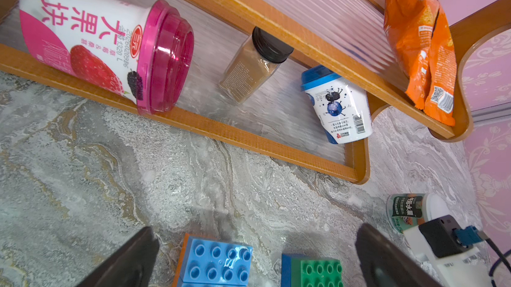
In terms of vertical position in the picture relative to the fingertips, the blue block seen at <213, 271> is further down.
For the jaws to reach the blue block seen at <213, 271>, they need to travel 40 millimeters to the left, 116 millimeters down and 47 millimeters forward.
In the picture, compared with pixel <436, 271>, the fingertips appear higher.
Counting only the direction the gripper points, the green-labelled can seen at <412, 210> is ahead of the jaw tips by 185 millimeters.
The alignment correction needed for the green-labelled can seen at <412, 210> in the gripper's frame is 264 millimeters to the right and 205 millimeters down.
